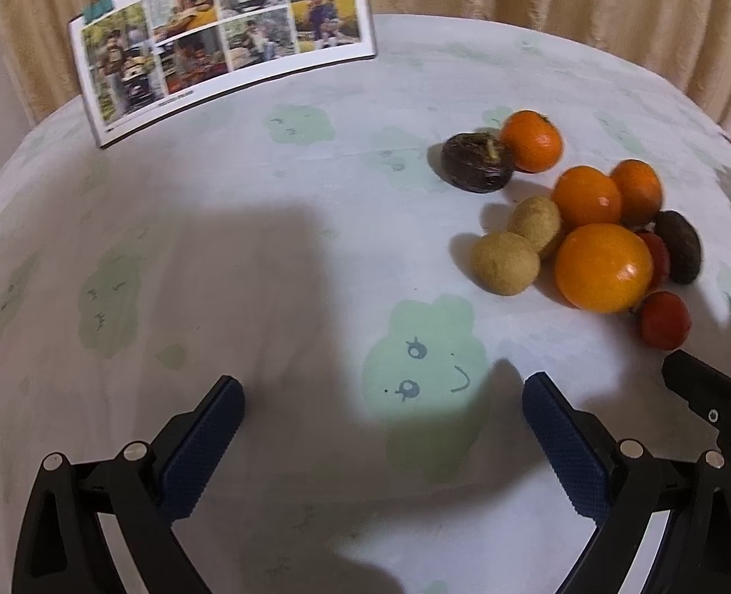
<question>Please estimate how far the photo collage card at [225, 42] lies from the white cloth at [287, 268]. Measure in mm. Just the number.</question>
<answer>253</answer>
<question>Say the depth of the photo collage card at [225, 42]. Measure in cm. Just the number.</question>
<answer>23.1</answer>
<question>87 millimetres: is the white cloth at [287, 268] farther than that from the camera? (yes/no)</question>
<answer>Yes.</answer>
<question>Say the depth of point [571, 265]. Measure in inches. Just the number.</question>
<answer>4.5</answer>
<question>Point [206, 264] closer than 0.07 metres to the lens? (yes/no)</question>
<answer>No.</answer>
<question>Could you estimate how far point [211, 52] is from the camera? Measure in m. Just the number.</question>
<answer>0.232</answer>
